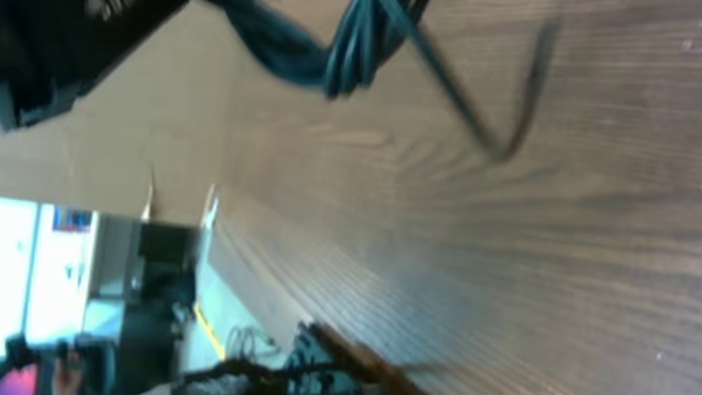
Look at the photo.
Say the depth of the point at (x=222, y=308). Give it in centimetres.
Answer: 81 centimetres
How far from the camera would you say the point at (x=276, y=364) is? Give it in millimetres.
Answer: 623 millimetres
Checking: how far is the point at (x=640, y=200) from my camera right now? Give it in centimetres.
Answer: 29 centimetres
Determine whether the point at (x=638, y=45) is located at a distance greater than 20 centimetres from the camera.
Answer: yes
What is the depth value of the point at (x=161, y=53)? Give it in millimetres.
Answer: 801 millimetres
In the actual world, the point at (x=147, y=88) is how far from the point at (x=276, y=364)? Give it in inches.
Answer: 18 inches
